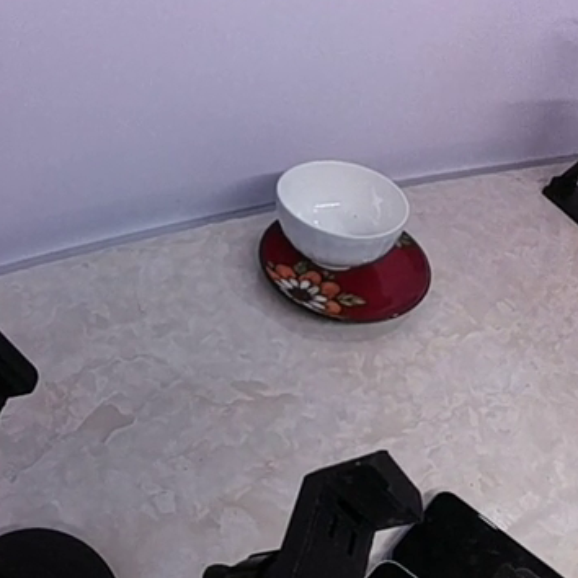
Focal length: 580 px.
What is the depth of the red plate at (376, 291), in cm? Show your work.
Real size ~ 15.3 cm
Edge pixels: (261, 268), (429, 281)
Size in the image = sqrt((429 - 261)**2 + (281 - 268)**2) = 169 px
Distance = focal length * real size / size in the image = 580 * 15.3 / 169 = 52.5 cm
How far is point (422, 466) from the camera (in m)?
0.397
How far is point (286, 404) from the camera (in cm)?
43.1
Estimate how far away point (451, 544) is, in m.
0.346
